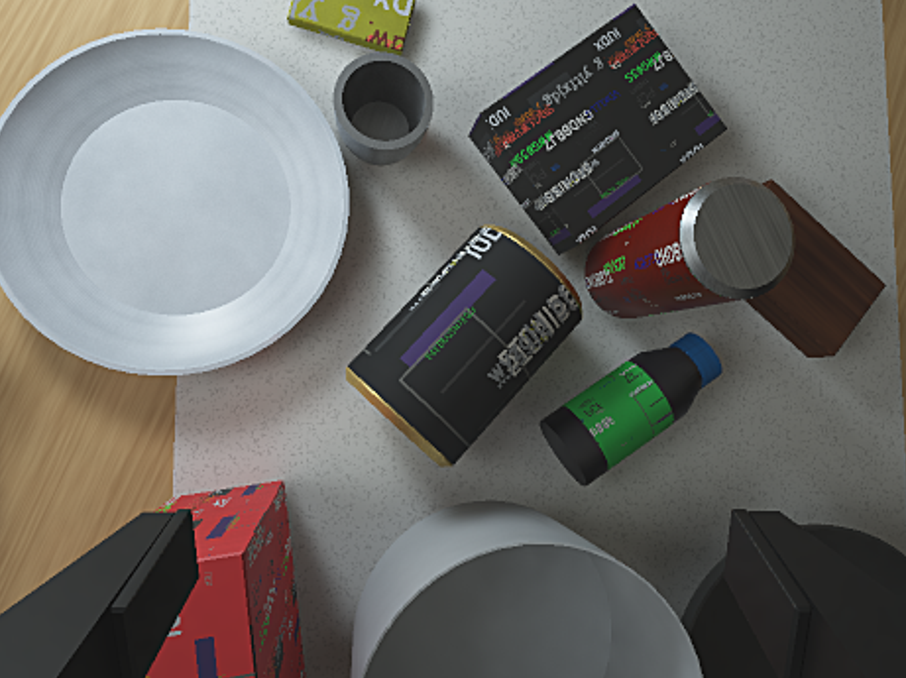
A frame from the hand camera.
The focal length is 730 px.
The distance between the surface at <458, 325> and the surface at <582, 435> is 0.095 m.
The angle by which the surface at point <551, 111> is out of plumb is 90 degrees.
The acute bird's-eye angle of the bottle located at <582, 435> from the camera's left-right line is 33 degrees.
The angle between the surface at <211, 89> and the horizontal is 28 degrees.
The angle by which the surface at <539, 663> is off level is 0 degrees.
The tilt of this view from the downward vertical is 8 degrees.
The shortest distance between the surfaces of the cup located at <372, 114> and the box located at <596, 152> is 0.026 m.
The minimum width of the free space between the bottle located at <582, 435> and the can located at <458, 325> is 0.026 m.
